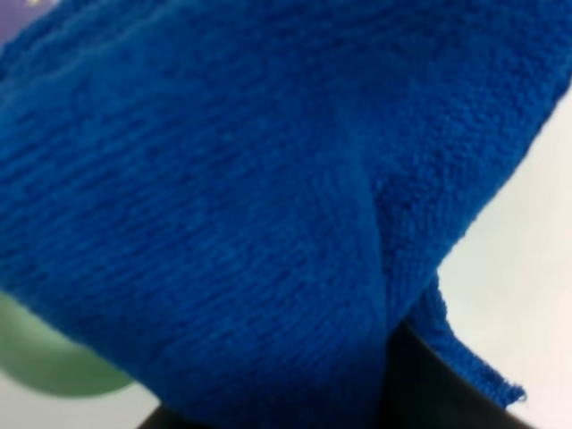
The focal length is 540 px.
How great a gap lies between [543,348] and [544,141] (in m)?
0.148

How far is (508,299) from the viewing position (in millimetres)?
384

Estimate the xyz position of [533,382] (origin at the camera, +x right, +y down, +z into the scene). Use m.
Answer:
(0.177, 0.117, 0.387)

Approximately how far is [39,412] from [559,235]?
366mm

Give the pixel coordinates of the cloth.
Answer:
(224, 197)

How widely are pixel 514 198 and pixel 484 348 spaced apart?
0.353 feet

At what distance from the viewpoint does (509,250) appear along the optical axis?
1.263 ft

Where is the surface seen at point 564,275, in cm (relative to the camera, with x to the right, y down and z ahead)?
(20.2, 4.2, 39.2)

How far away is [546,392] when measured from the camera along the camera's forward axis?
389 mm

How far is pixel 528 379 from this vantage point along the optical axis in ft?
1.267

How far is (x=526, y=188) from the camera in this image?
38.8 cm

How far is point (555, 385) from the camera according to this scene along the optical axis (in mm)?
390

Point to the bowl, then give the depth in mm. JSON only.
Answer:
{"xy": [49, 362], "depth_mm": 315}

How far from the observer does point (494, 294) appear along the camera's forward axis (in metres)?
0.383

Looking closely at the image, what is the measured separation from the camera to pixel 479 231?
38.1 cm
